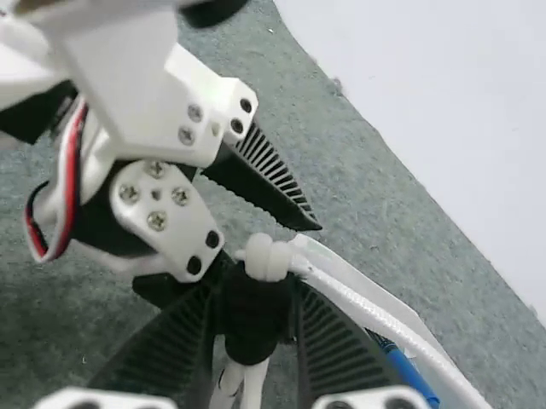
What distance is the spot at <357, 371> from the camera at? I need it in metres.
0.084 metres
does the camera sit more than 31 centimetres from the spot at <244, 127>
no
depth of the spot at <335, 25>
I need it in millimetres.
580 millimetres
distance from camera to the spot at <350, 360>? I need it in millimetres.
88 millimetres
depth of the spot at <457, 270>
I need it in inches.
16.9 inches
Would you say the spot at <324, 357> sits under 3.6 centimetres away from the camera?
no
